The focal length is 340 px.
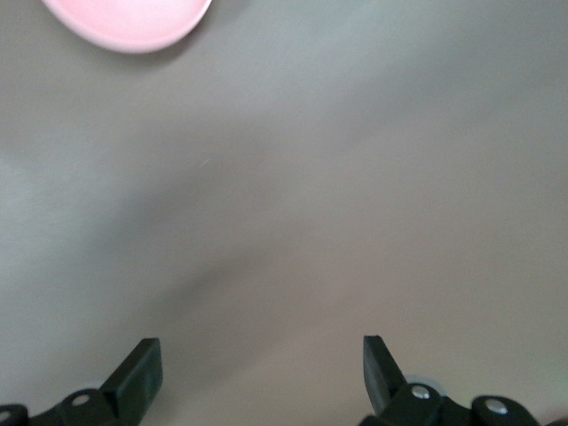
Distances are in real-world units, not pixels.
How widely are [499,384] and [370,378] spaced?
0.49 meters

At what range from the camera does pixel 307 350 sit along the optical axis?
43.2 cm

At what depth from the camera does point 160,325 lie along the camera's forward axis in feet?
1.29

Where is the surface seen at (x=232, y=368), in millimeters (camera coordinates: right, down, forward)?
(-67, 193, 428)

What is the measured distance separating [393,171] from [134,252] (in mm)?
287

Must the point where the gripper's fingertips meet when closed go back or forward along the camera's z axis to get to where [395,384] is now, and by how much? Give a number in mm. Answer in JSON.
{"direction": "back", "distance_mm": 51}

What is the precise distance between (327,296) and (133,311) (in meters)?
0.22

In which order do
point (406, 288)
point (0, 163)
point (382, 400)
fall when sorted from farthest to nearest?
point (406, 288)
point (0, 163)
point (382, 400)

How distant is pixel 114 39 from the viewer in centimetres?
24.3

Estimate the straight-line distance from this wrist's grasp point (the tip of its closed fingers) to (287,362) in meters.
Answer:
0.30

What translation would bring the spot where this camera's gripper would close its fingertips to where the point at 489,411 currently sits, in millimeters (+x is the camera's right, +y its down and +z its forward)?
(66, -6, -72)

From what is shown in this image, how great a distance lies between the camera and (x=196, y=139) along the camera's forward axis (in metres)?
0.33

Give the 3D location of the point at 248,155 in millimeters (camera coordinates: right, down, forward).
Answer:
(-38, -58, 341)

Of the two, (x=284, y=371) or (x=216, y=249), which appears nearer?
(x=216, y=249)

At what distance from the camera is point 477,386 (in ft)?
1.61

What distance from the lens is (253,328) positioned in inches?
16.20

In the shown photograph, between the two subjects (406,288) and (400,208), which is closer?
(400,208)

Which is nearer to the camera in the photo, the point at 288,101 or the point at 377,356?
the point at 377,356

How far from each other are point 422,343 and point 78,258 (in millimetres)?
427

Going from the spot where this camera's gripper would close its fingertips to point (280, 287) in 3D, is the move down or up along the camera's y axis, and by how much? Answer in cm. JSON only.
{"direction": "down", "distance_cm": 2.5}

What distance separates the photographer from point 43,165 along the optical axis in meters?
0.32

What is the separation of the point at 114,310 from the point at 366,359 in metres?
0.33

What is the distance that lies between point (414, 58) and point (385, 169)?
11.0cm

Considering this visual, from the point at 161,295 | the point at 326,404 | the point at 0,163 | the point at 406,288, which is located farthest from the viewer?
the point at 326,404

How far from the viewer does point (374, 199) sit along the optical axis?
0.37 metres

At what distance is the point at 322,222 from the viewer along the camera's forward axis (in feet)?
1.23

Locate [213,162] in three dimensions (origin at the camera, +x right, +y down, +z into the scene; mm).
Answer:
(-72, -51, 339)
